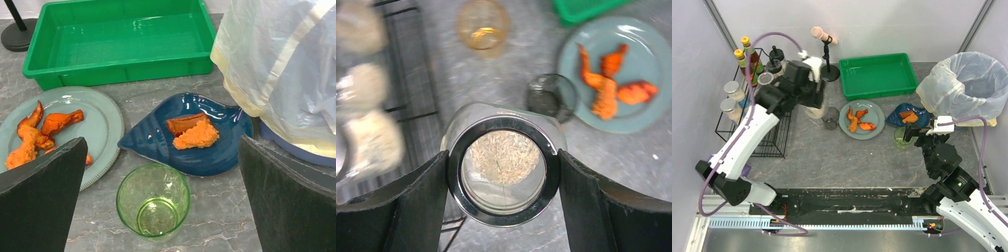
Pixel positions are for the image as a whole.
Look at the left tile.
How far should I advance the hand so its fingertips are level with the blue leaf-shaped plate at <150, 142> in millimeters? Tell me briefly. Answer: The blue leaf-shaped plate at <150, 142>: 150 mm.
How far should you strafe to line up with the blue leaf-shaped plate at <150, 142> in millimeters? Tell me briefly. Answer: Should be 19 mm to the left.
